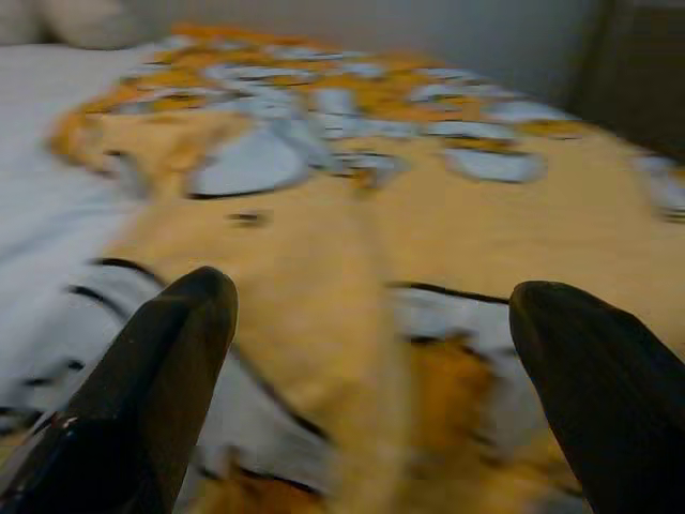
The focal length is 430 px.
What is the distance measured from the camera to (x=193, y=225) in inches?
12.37

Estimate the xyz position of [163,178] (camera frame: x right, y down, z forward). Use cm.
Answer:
(-15.1, -6.5, 37.5)

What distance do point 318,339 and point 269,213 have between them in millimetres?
102

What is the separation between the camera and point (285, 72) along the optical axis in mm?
919

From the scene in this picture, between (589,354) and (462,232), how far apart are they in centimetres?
34.3

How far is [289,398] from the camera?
10.98 inches

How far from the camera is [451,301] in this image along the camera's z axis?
1.159ft

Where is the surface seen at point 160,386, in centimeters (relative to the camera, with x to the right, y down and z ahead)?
(-2.7, 1.9, 6.5)

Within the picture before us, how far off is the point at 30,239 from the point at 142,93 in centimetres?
46.1

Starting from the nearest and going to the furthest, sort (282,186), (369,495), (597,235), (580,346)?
(580,346) < (369,495) < (282,186) < (597,235)

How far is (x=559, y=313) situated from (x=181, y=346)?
70 millimetres

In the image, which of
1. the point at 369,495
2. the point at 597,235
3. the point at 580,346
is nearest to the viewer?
the point at 580,346

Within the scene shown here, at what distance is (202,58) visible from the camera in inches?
38.51

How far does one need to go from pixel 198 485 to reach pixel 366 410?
0.13 m

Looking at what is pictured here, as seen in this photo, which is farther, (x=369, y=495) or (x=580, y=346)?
(x=369, y=495)

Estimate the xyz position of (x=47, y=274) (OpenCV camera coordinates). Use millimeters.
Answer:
(-223, 15, 335)

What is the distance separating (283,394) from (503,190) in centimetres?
33.9

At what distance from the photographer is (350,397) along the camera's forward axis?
0.27 m

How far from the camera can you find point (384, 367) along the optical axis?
28.1cm

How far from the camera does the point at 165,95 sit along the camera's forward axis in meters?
0.72

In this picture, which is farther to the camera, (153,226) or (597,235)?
(597,235)

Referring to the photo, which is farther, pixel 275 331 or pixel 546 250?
pixel 546 250

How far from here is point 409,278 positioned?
0.35 meters
